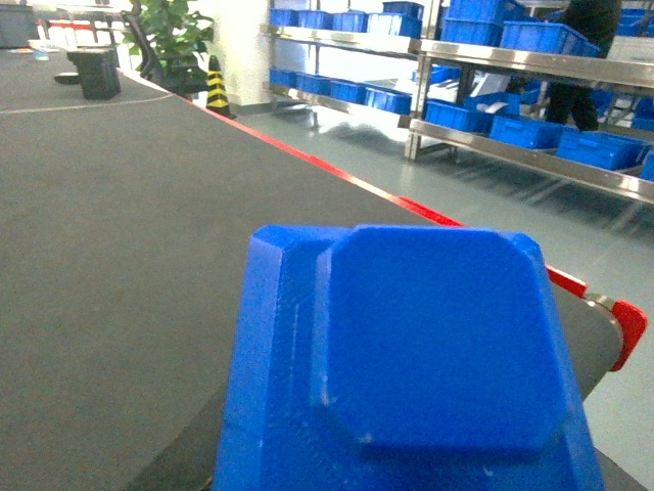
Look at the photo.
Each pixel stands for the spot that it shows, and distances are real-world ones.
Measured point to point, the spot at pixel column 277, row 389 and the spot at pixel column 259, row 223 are 58 centimetres apart.
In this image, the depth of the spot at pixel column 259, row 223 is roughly 63 centimetres.
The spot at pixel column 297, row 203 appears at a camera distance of 70 centimetres.
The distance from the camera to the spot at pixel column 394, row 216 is 67 centimetres.
